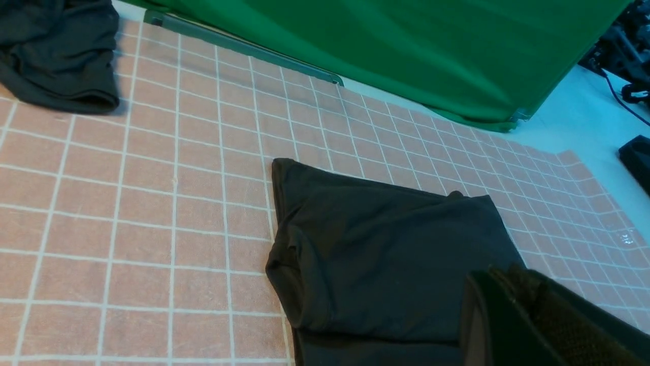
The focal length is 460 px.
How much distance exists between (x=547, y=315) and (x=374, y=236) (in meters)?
0.38

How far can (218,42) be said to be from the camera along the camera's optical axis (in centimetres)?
63.8

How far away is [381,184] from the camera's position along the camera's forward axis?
1.950 ft

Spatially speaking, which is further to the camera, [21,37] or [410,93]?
[410,93]

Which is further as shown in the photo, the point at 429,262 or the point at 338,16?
the point at 338,16

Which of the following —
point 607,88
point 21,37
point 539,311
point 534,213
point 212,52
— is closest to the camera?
point 539,311

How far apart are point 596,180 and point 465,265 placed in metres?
0.55

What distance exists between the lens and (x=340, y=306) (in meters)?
0.40

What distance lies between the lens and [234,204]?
0.46m

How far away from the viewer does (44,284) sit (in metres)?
0.33

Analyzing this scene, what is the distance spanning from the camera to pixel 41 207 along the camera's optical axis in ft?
1.20

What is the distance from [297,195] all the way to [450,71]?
1.448 ft

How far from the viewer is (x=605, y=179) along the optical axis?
1009mm

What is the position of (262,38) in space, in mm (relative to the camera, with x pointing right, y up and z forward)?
(-94, 221, 676)

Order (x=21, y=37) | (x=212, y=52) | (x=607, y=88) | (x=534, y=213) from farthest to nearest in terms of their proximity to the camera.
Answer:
1. (x=607, y=88)
2. (x=534, y=213)
3. (x=212, y=52)
4. (x=21, y=37)

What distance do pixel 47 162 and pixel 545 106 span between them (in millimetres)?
1089

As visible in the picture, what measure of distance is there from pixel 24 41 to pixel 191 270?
11.31 inches

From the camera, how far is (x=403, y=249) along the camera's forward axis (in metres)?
0.49

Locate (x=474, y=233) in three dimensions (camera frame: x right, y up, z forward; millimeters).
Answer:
(182, -55, 566)

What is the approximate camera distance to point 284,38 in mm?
683

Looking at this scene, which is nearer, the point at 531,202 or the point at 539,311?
the point at 539,311

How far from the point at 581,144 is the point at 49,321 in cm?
111.9

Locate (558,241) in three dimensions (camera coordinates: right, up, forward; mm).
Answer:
(368, -84, 731)
